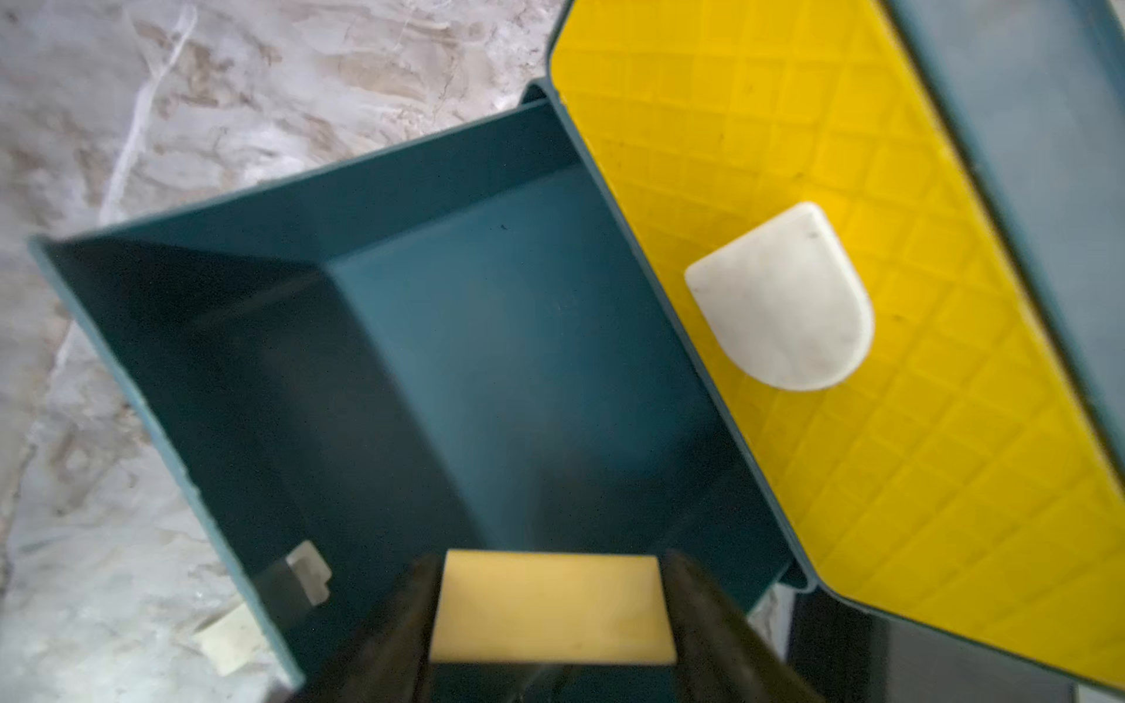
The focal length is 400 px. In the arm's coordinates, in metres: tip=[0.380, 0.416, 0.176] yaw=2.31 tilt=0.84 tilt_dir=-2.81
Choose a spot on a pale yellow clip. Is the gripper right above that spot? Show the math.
Pale yellow clip: at (551, 609)
Spot straight below the gripper: (556, 574)
Gap right in the picture ≈ -0.008 m
Gap up in the picture ≈ -0.002 m
Picture right, in the arm's axes = (cos(yaw), sin(yaw)) = (cos(2.31), sin(2.31)) = (-0.674, 0.739)
Picture up, in the arm's axes = (-sin(yaw), cos(yaw)) = (-0.739, -0.674)
Move = gap right * picture right + gap up * picture up = -0.008 * (-0.674, 0.739) + (-0.002) * (-0.739, -0.674) = (0.007, -0.005) m
Target = tip + move = (0.380, 0.416) + (0.007, -0.005) = (0.387, 0.411) m
Distance to move = sqrt(0.007^2 + (-0.005)^2) = 0.009 m
Lined up (within 0.02 m)? 0.009 < 0.02, so yes
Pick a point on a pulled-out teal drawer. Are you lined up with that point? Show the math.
Pulled-out teal drawer: at (462, 341)
Spot straight below the gripper: (556, 574)
Gap right in the picture ≈ -0.014 m
Gap up in the picture ≈ 0.074 m
Picture right, in the arm's axes = (cos(yaw), sin(yaw)) = (cos(2.31), sin(2.31)) = (-0.674, 0.739)
Picture up, in the arm's axes = (-sin(yaw), cos(yaw)) = (-0.739, -0.674)
Move = gap right * picture right + gap up * picture up = -0.014 * (-0.674, 0.739) + 0.074 * (-0.739, -0.674) = (-0.045, -0.060) m
Target = tip + move = (0.380, 0.416) + (-0.045, -0.060) = (0.335, 0.356) m
Distance to move = sqrt((-0.045)^2 + (-0.060)^2) = 0.075 m
Lined up (within 0.02 m)? 0.075 >= 0.02, so no
